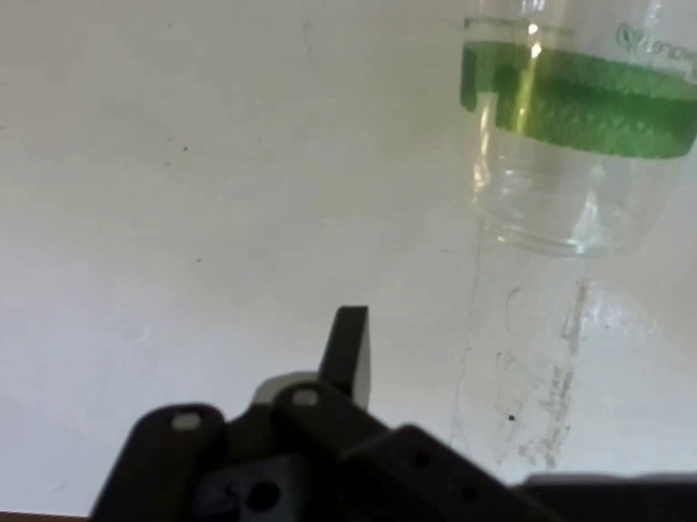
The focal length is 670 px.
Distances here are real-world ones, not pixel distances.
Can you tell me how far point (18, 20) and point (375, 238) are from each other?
12.3cm

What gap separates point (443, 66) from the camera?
20.4 centimetres

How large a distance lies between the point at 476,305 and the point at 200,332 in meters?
0.092

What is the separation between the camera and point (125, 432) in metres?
0.241

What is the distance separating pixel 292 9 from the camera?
202 millimetres

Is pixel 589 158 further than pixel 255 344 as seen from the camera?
No

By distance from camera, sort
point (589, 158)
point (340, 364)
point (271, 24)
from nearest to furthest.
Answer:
point (340, 364) → point (589, 158) → point (271, 24)

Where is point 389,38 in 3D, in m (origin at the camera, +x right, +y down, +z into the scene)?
(0.013, -0.068, 0.203)

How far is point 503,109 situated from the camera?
167 millimetres

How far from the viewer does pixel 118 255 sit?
22.5 centimetres

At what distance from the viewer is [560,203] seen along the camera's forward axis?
6.70 inches

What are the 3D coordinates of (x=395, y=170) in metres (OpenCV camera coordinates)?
(0.015, -0.029, 0.213)

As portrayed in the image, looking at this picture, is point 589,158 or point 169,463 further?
point 589,158

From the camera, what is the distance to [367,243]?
0.722 feet

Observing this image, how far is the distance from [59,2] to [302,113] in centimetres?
7.6

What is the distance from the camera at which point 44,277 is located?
8.97 inches

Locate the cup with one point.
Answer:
(587, 109)

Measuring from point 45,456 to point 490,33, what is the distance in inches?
8.06
